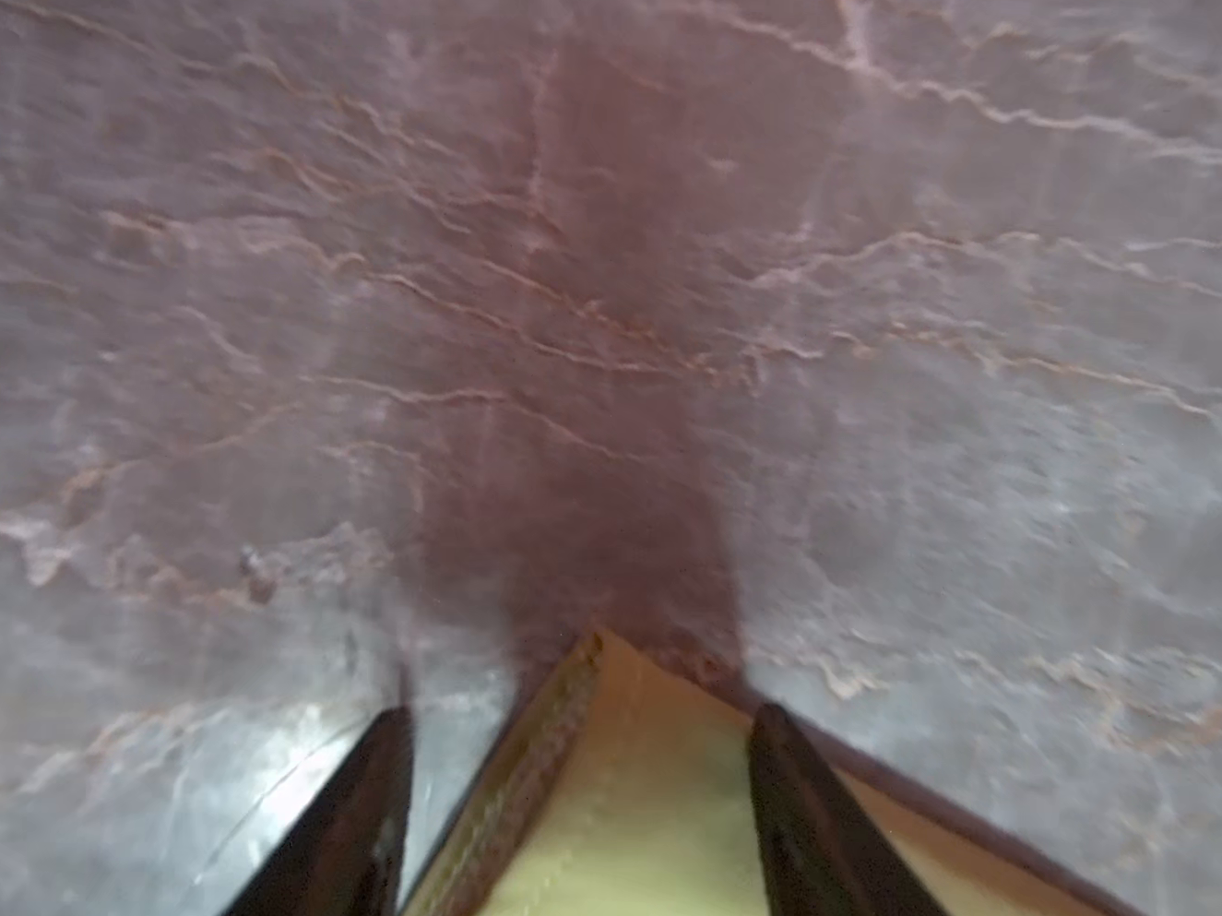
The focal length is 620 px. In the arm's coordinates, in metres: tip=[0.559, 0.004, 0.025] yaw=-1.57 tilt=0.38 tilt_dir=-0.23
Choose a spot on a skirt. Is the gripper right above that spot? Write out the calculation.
Skirt: pixel (641, 796)
Spot straight below the gripper: (581, 735)
Gap right in the image ≈ 0.009 m
Gap up in the image ≈ -0.009 m
Image right, in the arm's axes = (cos(yaw), sin(yaw)) = (cos(-1.57), sin(-1.57)) = (0.001, -1.000)
Image up, in the arm's axes = (-sin(yaw), cos(yaw)) = (1.000, 0.001)
Move = gap right × image right + gap up × image up = 0.009 × (0.001, -1.000) + (-0.009) × (1.000, 0.001) = (-0.009, -0.009) m
New position = tip + move = (0.559, 0.004) + (-0.009, -0.009) = (0.550, -0.005) m
Distance to move = √((-0.009)² + (-0.009)²) = 0.013 m
Lined up (within 0.02 m)? 0.013 < 0.02, so yes
